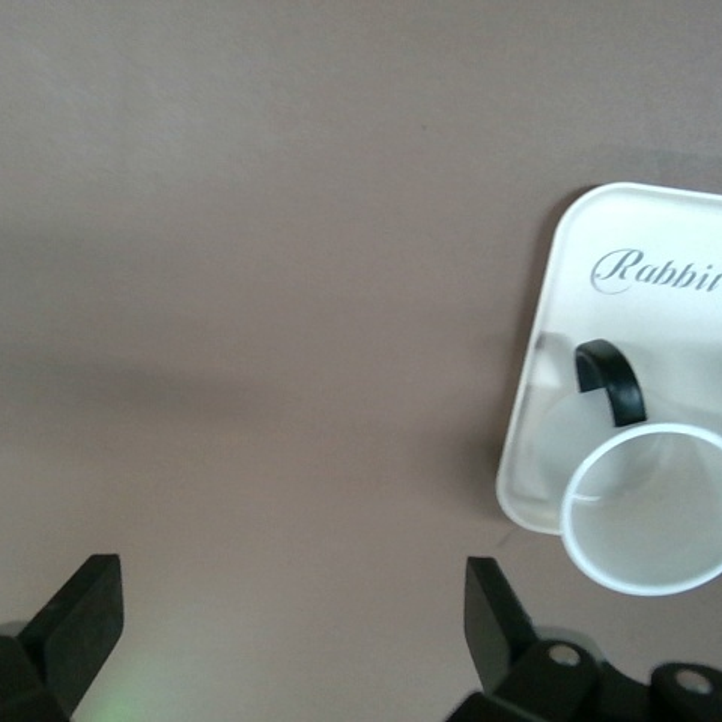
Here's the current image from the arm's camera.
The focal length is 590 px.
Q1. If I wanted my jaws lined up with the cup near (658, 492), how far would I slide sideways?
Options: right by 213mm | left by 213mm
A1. right by 213mm

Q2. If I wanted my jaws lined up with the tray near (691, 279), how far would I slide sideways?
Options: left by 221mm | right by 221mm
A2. right by 221mm

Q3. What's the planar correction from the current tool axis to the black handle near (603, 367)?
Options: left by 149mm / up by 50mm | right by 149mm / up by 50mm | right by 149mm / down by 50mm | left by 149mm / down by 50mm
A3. right by 149mm / up by 50mm

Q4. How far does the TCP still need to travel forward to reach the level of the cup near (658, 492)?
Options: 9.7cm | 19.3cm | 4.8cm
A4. 19.3cm

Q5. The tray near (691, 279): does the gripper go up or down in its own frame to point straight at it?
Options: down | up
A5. up

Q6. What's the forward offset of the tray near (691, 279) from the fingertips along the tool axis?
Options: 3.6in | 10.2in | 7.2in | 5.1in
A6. 7.2in

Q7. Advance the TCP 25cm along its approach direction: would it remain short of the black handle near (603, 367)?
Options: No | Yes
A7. No

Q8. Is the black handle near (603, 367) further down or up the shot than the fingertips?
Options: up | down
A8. up

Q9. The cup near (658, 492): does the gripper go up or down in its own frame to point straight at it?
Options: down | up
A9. down

